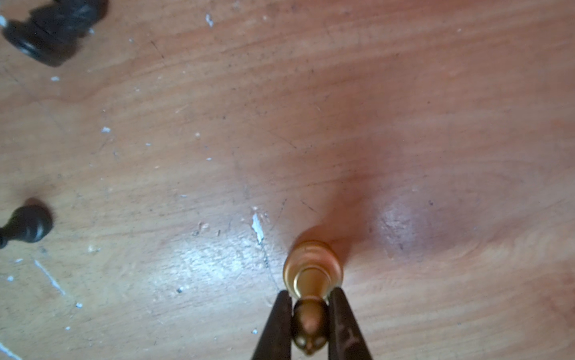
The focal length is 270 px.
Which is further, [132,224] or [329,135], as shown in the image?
[132,224]

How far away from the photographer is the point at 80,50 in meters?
0.113

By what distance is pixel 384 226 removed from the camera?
117 mm

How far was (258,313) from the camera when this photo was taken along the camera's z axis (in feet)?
0.450

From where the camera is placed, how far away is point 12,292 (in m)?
0.151

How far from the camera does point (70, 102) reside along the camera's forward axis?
120mm

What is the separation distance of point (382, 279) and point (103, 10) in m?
0.155

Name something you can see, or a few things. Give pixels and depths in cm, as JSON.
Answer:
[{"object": "gold pawn", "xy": [313, 267], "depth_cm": 11.1}]

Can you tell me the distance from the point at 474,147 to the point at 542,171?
3.0cm

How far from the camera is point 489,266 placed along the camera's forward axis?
116 mm

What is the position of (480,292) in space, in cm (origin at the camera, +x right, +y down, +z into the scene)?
(8.7, 4.7, 12.0)

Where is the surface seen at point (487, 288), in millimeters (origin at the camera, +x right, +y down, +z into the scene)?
(90, 45, 119)

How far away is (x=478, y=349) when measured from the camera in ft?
0.419

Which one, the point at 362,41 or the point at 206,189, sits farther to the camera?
the point at 206,189

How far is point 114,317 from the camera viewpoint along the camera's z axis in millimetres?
148

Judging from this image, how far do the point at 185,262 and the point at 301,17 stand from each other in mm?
112

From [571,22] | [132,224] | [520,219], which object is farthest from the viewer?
[132,224]

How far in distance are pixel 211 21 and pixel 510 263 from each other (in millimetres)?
157
